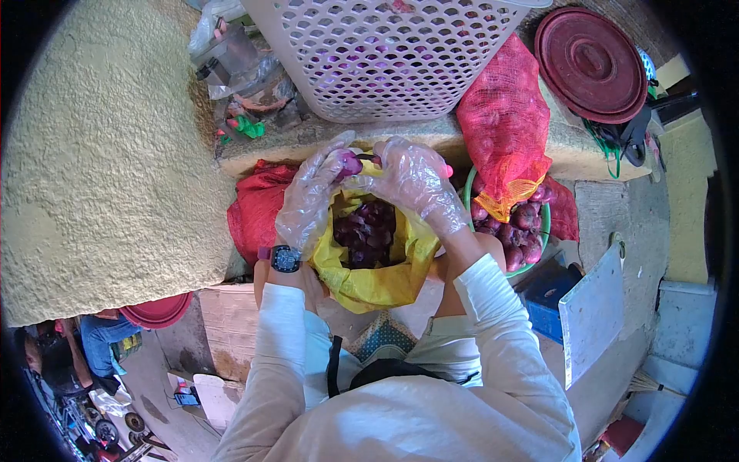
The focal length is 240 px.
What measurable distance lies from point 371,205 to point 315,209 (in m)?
0.363

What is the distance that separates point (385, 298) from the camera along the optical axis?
0.501m

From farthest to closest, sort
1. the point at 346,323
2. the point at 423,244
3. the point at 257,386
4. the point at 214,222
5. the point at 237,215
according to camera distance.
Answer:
the point at 346,323, the point at 237,215, the point at 214,222, the point at 423,244, the point at 257,386

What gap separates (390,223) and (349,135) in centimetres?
37.2

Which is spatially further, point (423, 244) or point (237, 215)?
point (237, 215)

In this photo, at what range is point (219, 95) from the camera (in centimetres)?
34.8

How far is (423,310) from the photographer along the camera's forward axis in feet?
2.699

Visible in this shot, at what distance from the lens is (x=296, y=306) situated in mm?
337

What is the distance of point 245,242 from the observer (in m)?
0.635

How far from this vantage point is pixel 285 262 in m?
0.328

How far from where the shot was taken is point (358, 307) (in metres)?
0.603

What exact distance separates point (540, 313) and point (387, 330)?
693 millimetres

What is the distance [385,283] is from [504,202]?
1.039ft

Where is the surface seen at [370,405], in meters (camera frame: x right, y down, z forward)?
(0.012, 0.212, 0.233)

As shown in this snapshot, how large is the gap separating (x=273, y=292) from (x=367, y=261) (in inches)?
16.20

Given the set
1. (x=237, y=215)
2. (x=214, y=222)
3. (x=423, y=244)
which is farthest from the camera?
(x=237, y=215)

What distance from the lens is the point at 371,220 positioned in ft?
2.245

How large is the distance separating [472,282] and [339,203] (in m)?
0.469

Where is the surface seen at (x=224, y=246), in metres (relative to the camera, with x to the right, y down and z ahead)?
(-0.387, 0.043, 0.596)

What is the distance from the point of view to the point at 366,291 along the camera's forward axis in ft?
1.703

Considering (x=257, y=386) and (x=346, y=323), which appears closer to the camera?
(x=257, y=386)

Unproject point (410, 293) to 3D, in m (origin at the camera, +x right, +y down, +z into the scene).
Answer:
(0.107, 0.133, 0.493)
